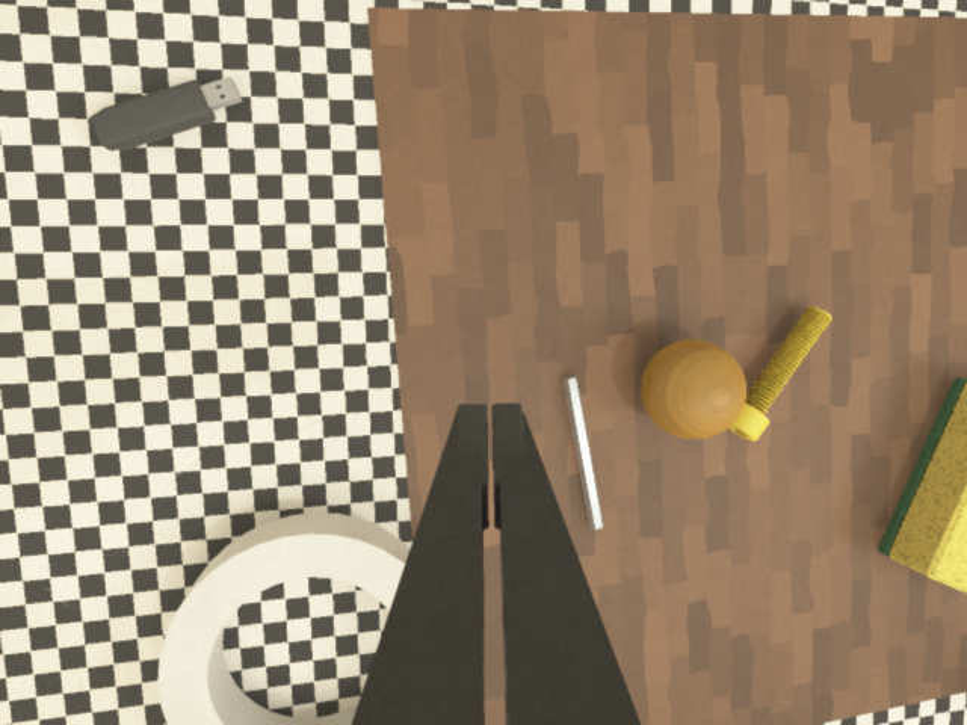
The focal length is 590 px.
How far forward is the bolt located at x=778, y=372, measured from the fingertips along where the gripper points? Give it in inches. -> 4.7 inches
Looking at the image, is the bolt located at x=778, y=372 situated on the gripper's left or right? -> Right
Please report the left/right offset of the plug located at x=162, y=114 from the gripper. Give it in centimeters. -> Left 11.9 centimeters
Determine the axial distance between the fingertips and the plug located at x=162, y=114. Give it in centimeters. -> 13.1 centimeters
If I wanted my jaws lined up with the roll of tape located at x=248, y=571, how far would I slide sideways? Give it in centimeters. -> Left 9.1 centimeters
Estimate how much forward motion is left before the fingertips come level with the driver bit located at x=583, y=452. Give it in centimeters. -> 9.5 centimeters
